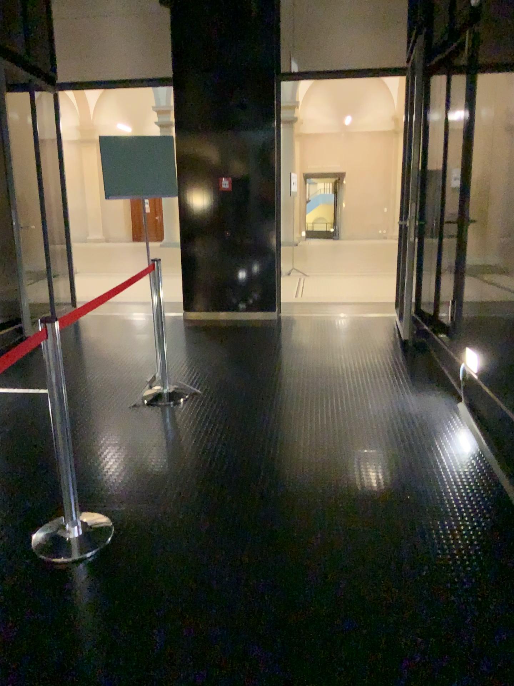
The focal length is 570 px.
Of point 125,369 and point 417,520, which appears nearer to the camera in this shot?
point 417,520

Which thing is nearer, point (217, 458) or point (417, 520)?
point (417, 520)

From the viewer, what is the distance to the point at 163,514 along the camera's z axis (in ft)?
8.84

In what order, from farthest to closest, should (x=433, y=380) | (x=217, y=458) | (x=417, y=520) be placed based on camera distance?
1. (x=433, y=380)
2. (x=217, y=458)
3. (x=417, y=520)

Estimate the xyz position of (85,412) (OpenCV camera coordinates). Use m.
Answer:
(-1.12, 0.51, 3.73)

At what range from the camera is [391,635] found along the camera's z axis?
1957 millimetres

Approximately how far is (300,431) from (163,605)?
163cm

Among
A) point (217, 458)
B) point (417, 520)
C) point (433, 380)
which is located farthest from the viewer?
point (433, 380)

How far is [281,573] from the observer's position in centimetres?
228

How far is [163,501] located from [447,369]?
2270 mm

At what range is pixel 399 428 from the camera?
354cm

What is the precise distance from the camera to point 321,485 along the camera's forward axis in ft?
9.64

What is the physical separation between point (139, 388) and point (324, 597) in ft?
7.71

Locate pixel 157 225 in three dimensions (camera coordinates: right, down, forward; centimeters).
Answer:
(-68, -77, 395)

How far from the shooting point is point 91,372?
412 centimetres

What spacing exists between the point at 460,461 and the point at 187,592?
1697 millimetres

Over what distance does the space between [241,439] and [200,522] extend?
0.80m

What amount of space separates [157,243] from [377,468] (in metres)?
2.12

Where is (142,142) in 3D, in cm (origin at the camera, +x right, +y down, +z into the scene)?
(-77, -131, 385)

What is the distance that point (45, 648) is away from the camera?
6.34ft

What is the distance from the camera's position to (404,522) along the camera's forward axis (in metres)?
2.58

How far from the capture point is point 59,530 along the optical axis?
2.51 metres
